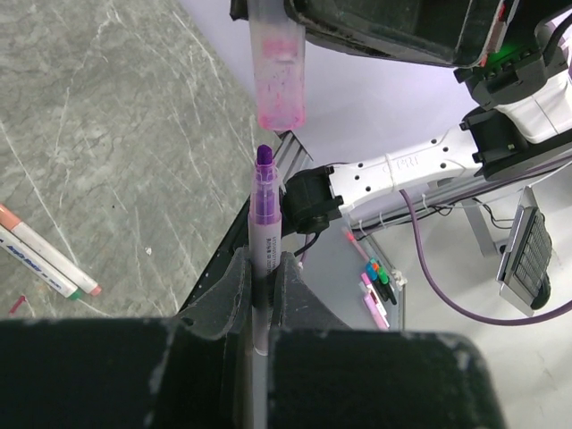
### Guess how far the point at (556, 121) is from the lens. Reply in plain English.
Maybe 14.1 inches.

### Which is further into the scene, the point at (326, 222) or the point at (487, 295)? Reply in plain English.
The point at (487, 295), it's more distant.

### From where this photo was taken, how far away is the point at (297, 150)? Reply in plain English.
Its depth is about 31.1 inches.

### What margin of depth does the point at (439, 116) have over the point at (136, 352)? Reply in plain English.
Roughly 26.2 inches farther from the camera.

